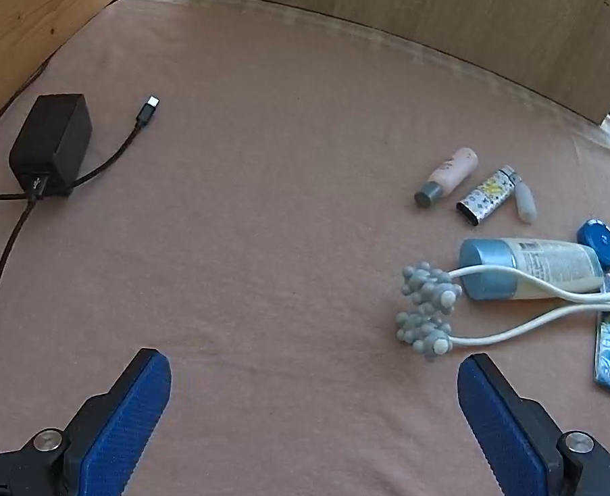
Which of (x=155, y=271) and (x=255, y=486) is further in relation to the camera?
(x=155, y=271)

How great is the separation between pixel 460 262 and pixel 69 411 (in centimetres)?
26.5

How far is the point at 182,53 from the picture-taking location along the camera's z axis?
34.7cm

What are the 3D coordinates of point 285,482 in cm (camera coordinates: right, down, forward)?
(-1.1, 12.3, 19.4)

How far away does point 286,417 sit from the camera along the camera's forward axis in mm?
212

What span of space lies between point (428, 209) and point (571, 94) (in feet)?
1.060

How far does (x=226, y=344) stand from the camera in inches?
8.92

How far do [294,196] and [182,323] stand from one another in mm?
116

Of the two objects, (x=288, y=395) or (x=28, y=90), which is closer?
(x=288, y=395)

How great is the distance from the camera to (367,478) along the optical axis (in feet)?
0.658

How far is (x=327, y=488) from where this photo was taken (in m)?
0.195

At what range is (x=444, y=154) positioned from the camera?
0.337 m

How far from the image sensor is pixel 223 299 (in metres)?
0.240

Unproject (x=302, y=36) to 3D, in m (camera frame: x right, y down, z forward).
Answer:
(-0.004, -0.218, 0.392)

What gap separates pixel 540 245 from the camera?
27.3cm

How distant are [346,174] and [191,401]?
7.55 inches

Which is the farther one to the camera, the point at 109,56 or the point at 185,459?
the point at 109,56

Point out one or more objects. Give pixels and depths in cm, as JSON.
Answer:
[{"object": "black charger", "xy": [51, 146], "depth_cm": 22.2}, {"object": "massager", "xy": [502, 302], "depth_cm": 27.2}]
